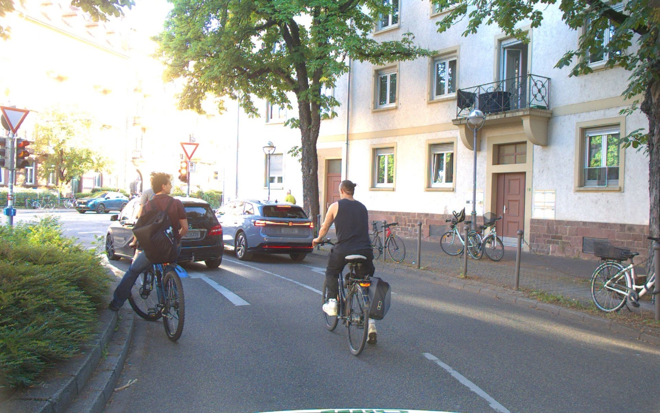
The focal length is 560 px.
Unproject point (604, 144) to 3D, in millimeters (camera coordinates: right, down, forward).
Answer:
(7070, -1467, 14590)

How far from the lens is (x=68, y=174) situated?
48.3 metres

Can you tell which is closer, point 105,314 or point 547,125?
point 105,314

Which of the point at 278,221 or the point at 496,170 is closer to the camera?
the point at 278,221

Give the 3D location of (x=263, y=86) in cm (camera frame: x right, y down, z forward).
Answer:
(-283, -437, 2183)

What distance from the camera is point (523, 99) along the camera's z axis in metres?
18.6

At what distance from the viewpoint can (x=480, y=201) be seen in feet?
60.0

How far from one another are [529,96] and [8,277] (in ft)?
49.5

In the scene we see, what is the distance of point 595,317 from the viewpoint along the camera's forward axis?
7.77 meters

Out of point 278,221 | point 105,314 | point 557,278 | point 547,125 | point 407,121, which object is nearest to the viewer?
point 105,314

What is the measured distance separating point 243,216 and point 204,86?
8916 millimetres

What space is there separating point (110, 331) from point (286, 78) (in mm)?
15560

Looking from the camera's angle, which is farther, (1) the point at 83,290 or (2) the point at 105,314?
(2) the point at 105,314

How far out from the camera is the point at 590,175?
1509 centimetres

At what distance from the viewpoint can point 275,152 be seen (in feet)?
87.9

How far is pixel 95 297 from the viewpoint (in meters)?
5.85

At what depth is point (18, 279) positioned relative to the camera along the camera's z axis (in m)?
4.84

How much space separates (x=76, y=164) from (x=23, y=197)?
5.69 metres

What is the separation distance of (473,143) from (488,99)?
1.58 metres

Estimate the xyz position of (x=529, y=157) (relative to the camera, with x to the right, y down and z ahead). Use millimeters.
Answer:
(5838, -1304, 16647)

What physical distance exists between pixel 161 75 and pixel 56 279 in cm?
1723

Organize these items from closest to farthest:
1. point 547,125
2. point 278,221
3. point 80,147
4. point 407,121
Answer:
1. point 278,221
2. point 547,125
3. point 407,121
4. point 80,147

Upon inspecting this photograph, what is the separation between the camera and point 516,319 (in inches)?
306
